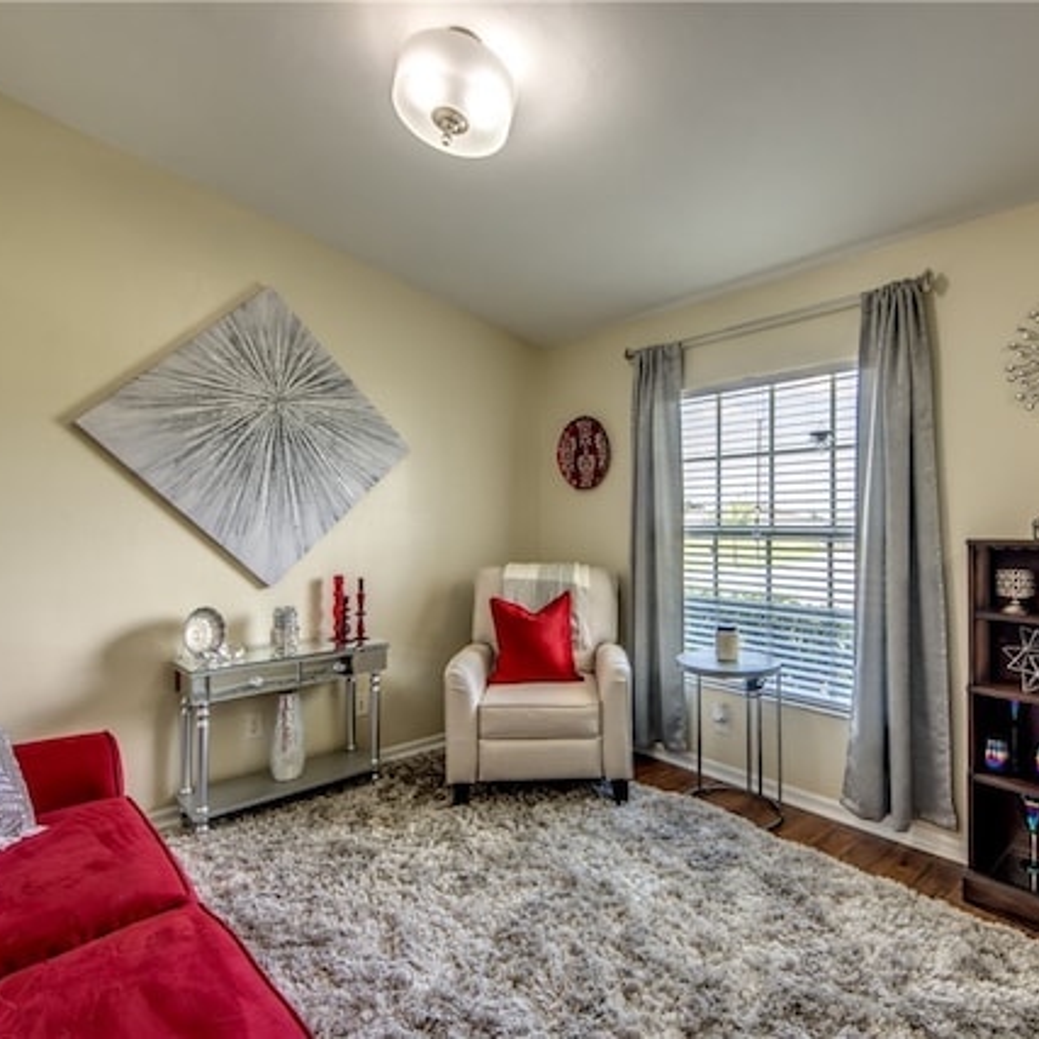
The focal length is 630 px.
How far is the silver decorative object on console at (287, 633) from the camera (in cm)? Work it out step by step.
Edges: (287, 605), (285, 655)
Physical size ≈ 23.2 cm
Size in pixels = √((287 - 285)² + (655 - 605)²) = 50 px
Distance = focal length × physical size / size in pixels = 630 × 23.2 / 50 = 292.3 cm
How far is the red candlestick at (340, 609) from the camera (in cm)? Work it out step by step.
Edges: (339, 574), (339, 644)
Physical size ≈ 34.7 cm
Size in pixels = 644 - 574 = 70 px
Distance = focal length × physical size / size in pixels = 630 × 34.7 / 70 = 312.3 cm
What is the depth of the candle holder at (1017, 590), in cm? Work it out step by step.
Edges: (1015, 567), (1015, 614)
Physical size ≈ 15.8 cm
Size in pixels = 614 - 567 = 47 px
Distance = focal length × physical size / size in pixels = 630 × 15.8 / 47 = 211.8 cm
